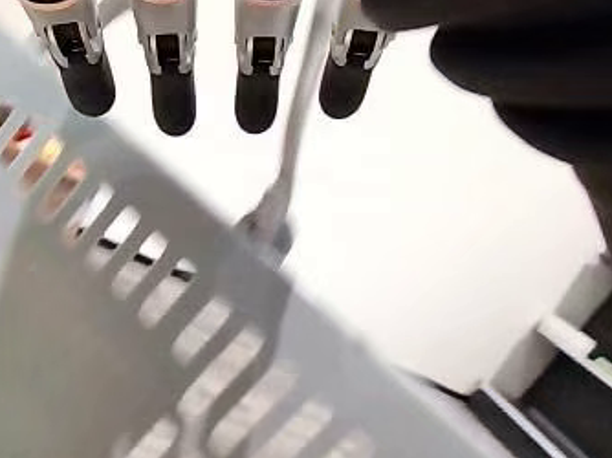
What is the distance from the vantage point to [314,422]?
169 millimetres

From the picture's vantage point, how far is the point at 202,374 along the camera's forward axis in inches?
7.09

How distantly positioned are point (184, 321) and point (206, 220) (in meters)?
0.035

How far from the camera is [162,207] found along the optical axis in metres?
0.188

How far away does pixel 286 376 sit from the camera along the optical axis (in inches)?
6.82

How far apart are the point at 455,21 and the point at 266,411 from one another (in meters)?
0.139

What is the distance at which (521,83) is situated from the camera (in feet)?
0.221

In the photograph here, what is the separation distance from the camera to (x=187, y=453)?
0.578 feet

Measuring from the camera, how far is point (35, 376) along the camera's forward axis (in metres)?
0.193

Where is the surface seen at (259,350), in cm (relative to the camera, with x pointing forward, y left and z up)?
(17.6, 1.5, -3.9)

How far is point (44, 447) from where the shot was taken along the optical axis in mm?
187

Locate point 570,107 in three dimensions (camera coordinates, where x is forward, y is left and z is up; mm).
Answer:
(74, -32, 15)

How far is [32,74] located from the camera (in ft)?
0.680

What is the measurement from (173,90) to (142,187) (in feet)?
0.121

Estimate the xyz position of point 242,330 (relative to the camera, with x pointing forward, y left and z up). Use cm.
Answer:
(17.8, 2.1, -3.3)
